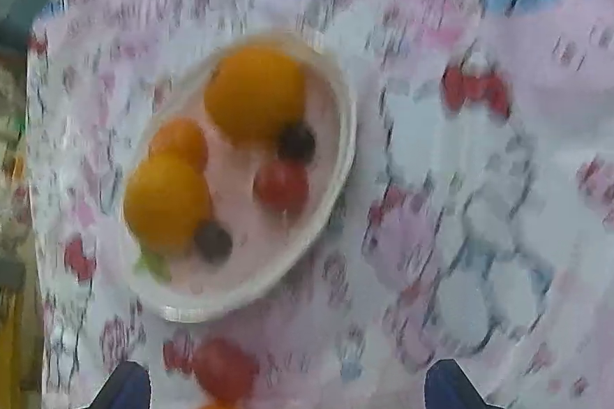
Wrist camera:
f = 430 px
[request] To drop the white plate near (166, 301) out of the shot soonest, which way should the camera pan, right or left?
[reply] Right
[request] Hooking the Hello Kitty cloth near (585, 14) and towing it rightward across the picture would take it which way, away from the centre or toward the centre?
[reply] Away from the centre
